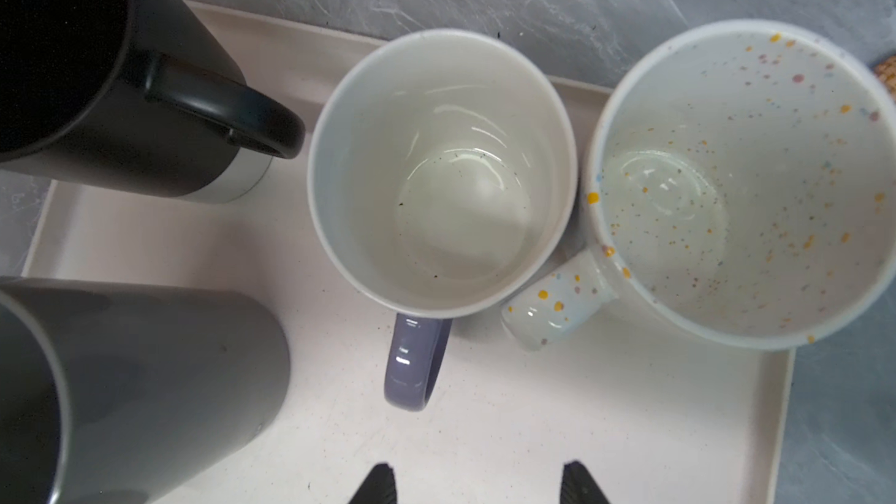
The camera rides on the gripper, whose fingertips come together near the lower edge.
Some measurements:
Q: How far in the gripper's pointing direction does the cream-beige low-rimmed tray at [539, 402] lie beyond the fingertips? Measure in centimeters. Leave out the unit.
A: 8.9
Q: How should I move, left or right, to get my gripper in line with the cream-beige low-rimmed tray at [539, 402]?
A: right
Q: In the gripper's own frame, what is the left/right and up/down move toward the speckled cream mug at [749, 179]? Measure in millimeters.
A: right: 120 / up: 32
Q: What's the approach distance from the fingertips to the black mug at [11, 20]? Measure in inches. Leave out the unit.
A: 4.7
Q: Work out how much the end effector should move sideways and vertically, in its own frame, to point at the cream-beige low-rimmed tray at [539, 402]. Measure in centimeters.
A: right: 3.3 / down: 6.8
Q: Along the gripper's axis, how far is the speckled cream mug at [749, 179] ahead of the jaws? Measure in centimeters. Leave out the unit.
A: 10.9
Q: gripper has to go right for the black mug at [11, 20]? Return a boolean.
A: False
